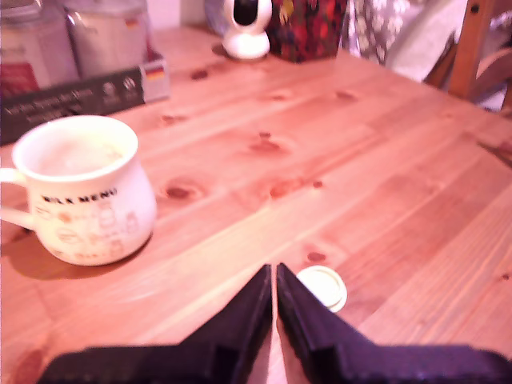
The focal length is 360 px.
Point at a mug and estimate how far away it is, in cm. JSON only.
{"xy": [84, 188], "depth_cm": 24.1}
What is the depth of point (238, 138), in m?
0.453
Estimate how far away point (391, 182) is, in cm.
40.8
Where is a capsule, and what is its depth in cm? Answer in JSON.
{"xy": [324, 286], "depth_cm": 24.9}
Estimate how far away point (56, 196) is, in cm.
24.1
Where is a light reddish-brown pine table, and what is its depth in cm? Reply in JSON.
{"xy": [384, 177], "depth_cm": 41.6}
